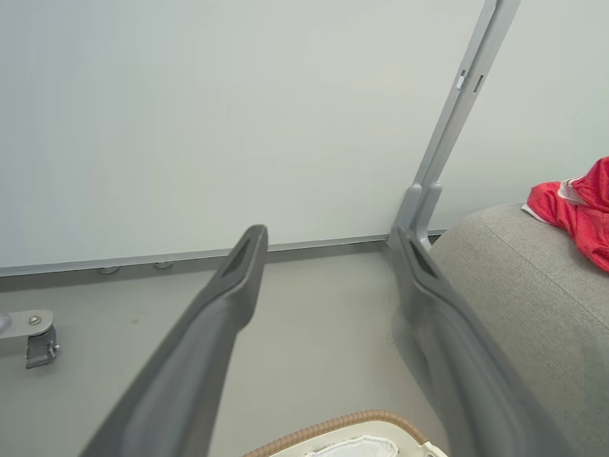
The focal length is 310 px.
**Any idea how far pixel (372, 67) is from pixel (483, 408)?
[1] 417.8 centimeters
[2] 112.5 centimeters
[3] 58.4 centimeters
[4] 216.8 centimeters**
[3] 58.4 centimeters

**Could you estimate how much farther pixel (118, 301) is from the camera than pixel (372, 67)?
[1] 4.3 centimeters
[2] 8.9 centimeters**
[2] 8.9 centimeters

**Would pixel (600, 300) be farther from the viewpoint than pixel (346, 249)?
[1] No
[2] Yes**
[1] No

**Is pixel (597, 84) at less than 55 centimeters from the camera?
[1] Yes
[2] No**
[2] No

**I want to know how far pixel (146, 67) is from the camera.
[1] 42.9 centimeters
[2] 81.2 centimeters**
[1] 42.9 centimeters

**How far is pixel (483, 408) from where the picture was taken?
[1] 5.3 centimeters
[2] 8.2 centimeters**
[1] 5.3 centimeters

